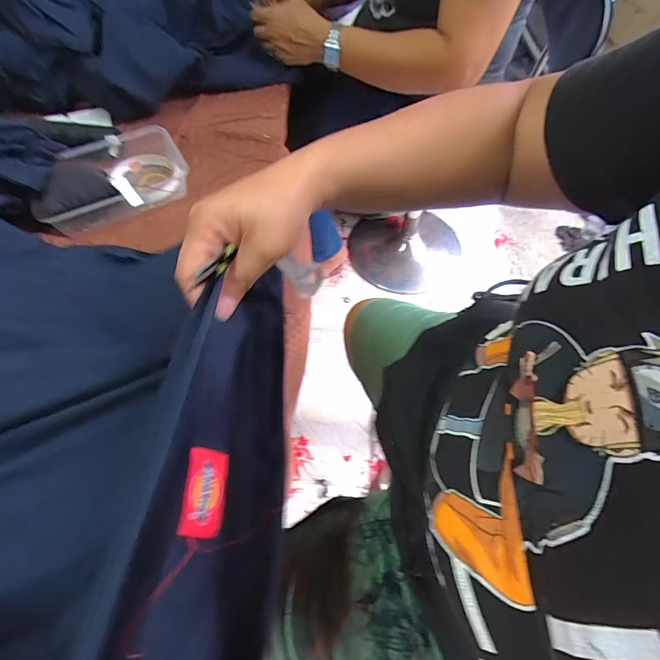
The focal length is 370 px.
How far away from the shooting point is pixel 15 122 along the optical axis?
413mm

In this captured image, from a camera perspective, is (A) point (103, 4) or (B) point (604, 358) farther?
(A) point (103, 4)

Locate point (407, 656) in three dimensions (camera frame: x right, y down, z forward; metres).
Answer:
(0.065, 0.275, 0.315)

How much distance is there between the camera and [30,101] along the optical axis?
55.4 centimetres

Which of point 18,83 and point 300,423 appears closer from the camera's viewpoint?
point 18,83

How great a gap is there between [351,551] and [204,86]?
0.686 m

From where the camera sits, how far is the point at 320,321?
1157mm

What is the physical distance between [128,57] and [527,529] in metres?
0.684

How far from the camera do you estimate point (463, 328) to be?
0.367 meters

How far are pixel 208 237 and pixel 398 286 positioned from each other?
41.44 inches

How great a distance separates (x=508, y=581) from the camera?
206 millimetres

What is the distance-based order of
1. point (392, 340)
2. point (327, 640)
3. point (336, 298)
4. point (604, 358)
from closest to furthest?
point (604, 358), point (327, 640), point (392, 340), point (336, 298)

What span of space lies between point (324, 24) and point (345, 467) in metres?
0.916

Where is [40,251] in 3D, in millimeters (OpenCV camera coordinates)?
(-298, -80, 386)

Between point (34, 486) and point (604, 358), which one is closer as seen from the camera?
point (604, 358)

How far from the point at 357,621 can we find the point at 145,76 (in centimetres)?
72.0

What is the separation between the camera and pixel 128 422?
24.8 cm

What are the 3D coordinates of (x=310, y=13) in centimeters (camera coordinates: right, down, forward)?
(-3.2, -51.0, 60.5)

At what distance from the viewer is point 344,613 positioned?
0.354 meters

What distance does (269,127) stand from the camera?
1.872 ft

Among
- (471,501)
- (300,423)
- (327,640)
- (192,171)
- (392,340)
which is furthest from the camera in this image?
(300,423)

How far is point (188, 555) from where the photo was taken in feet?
0.538

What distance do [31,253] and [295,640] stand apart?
1.553ft
